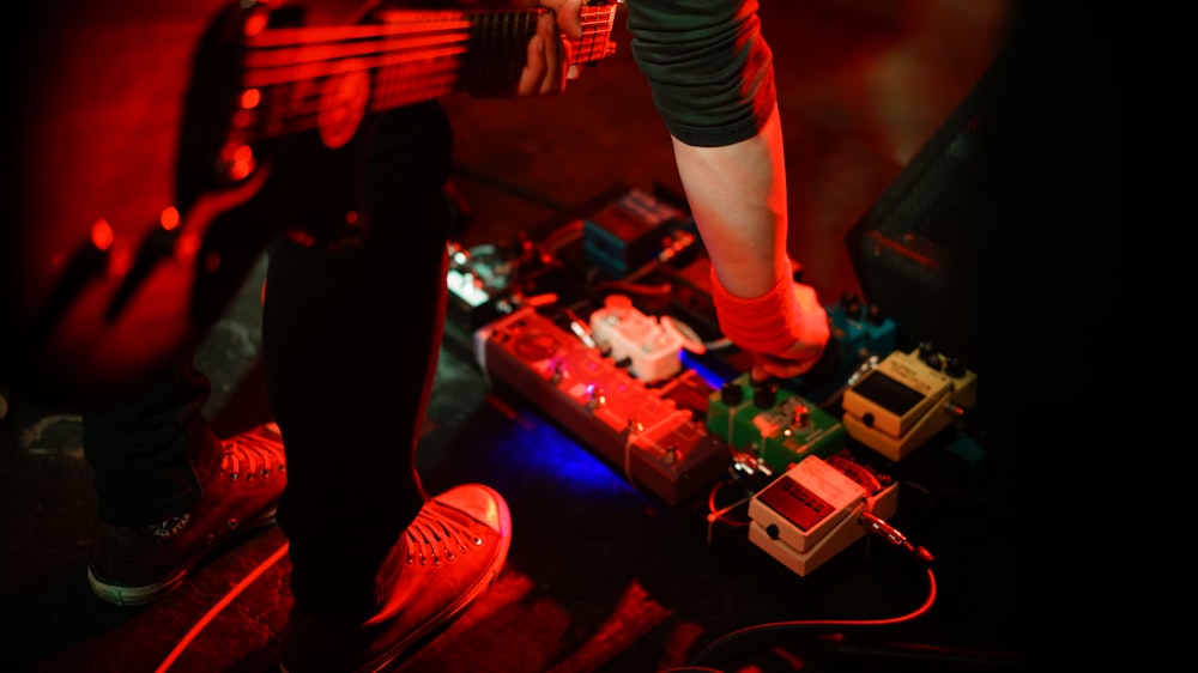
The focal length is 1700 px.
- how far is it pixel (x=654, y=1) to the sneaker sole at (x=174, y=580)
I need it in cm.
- About 89.6 cm
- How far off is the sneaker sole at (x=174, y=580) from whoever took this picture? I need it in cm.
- About 193.6 cm
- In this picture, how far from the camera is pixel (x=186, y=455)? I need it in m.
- About 1.914 m
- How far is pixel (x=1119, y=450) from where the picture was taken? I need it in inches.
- About 64.0 in
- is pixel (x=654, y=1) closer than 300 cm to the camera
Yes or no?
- Yes
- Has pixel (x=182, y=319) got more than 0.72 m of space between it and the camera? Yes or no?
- Yes
